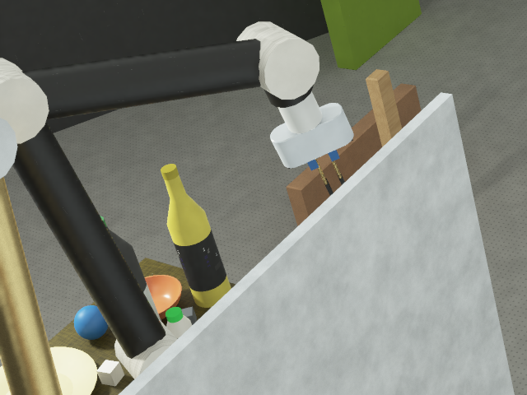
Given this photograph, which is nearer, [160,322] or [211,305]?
[160,322]

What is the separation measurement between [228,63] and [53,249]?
2.344 m

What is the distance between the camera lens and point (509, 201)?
3786mm

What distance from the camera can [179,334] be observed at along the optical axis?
2308 millimetres

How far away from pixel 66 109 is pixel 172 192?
1.564 ft

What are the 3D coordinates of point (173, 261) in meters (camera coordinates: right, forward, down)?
(-0.282, 3.985, 0.199)

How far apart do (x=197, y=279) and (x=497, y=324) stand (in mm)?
621

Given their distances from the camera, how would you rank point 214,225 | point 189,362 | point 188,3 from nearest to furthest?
1. point 189,362
2. point 214,225
3. point 188,3

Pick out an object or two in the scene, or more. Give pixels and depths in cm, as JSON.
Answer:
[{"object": "cube", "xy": [110, 373], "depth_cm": 233.1}]

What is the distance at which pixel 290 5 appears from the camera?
4978 mm

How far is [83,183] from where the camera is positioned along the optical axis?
456.1cm

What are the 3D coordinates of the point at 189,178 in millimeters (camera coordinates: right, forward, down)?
(-253, 4389, -64)

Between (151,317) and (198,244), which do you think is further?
(198,244)

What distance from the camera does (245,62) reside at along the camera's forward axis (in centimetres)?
201.9

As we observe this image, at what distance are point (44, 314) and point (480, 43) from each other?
188.6 cm

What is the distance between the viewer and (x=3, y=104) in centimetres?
185.2

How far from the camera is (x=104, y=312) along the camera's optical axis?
211.1 cm

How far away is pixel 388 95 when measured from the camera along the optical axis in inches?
138.29
